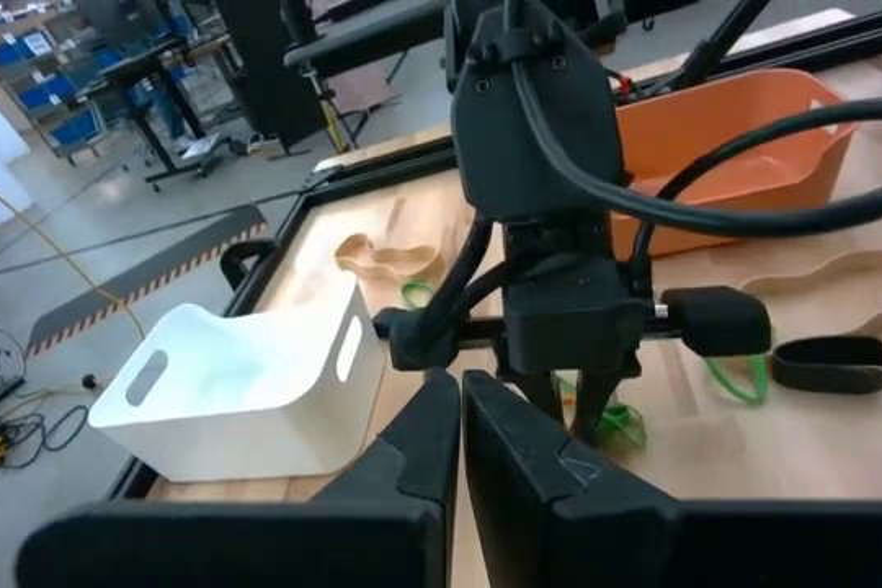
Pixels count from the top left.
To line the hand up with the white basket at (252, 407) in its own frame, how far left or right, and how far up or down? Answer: The alignment correction needed for the white basket at (252, 407) in the end effector's frame is 108 mm to the left and 118 mm down.
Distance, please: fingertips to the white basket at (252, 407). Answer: The white basket lies roughly 244 mm from the fingertips.
